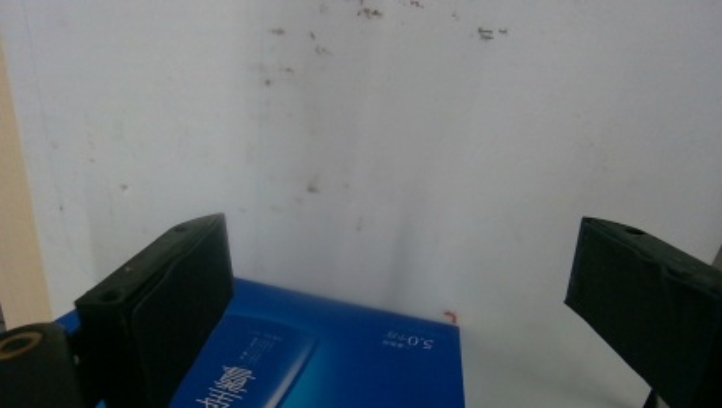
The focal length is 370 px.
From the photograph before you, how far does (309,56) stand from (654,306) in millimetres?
217

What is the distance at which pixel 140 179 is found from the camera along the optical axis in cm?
28.3

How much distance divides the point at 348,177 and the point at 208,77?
0.116 metres

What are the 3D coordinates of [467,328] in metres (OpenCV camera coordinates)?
(0.077, 0.090, 0.268)

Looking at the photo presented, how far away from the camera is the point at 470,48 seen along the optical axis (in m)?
0.214

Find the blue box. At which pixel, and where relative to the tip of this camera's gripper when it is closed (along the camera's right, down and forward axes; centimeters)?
(341, 357), offset (-2.2, 8.6, 11.0)

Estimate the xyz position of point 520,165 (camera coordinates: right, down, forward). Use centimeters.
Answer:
(9.8, -2.4, 22.8)

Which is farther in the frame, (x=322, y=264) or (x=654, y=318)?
(x=322, y=264)

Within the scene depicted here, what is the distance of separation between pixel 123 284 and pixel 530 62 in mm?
223

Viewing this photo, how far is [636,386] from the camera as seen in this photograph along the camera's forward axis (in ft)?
0.848

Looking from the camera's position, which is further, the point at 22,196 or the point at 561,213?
the point at 22,196

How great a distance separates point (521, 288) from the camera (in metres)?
0.251

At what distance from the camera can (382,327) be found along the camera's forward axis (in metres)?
0.255

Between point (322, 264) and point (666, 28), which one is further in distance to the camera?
point (322, 264)

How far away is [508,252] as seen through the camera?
0.246 meters

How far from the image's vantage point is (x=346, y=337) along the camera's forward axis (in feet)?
0.790

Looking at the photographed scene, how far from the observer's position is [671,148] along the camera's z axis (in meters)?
0.210

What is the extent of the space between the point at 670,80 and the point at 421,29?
0.457 ft
